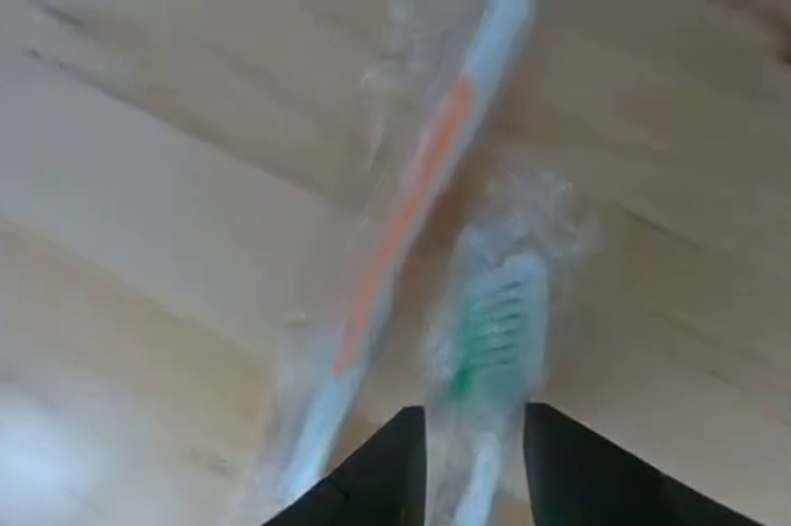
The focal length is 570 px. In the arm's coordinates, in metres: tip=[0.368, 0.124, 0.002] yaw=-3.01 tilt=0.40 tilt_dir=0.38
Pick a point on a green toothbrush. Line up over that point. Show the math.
Green toothbrush: at (481, 358)
Where the gripper would land: (487, 406)
Error right in the image ~ -0.002 m
Error up in the image ~ 0.010 m
Image right, in the arm's axes = (cos(yaw), sin(yaw)) = (cos(-3.01), sin(-3.01)) = (-0.991, -0.131)
Image up, in the arm's axes = (-sin(yaw), cos(yaw)) = (0.131, -0.991)
Move = error right * image right + error up * image up = -0.002 * (-0.991, -0.131) + 0.010 * (0.131, -0.991) = (0.003, -0.010) m
New position = tip + move = (0.368, 0.124) + (0.003, -0.010) = (0.371, 0.114) m
Length of the move = sqrt(0.003**2 + (-0.010)**2) = 0.010 m
Lined up before moving (within 0.02 m)? 0.010 < 0.02, so yes
